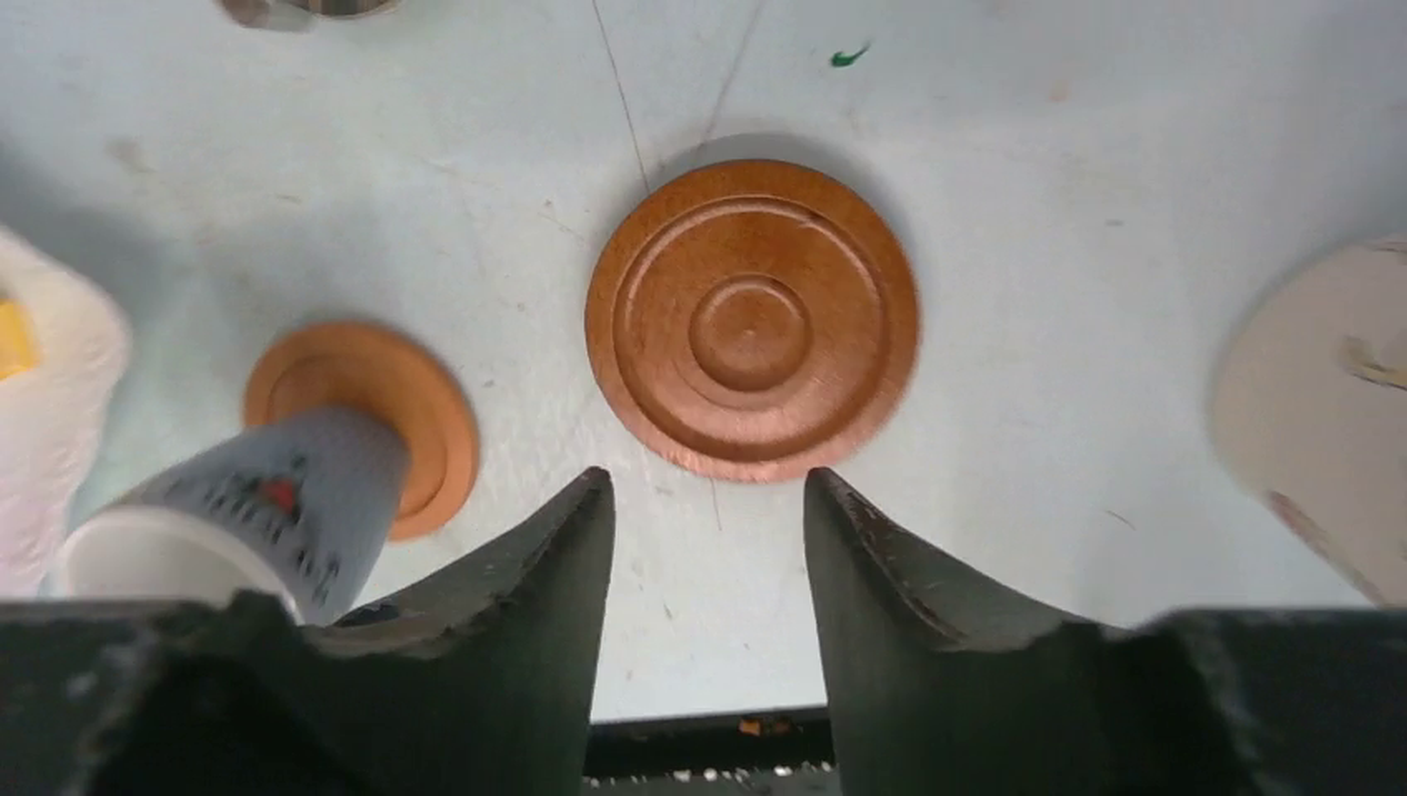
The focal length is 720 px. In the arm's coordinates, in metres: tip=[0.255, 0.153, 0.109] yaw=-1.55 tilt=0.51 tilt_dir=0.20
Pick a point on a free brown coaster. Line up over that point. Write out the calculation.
Free brown coaster: pixel (752, 319)
Where the gripper would land: (739, 343)
Offset right in the picture: about 0.004 m
Offset up in the picture: about 0.009 m
Picture right, in the arm's axes = (cos(yaw), sin(yaw)) = (cos(-1.55), sin(-1.55)) = (0.021, -1.000)
Picture up, in the arm's axes = (-sin(yaw), cos(yaw)) = (1.000, 0.021)
Move = offset right * picture right + offset up * picture up = 0.004 * (0.021, -1.000) + 0.009 * (1.000, 0.021) = (0.009, -0.004) m
New position = tip + move = (0.255, 0.153) + (0.009, -0.004) = (0.264, 0.149) m
Length of the move = sqrt(0.009^2 + (-0.004)^2) = 0.010 m
Lined up before moving (within 0.02 m)? 0.010 < 0.02, so yes
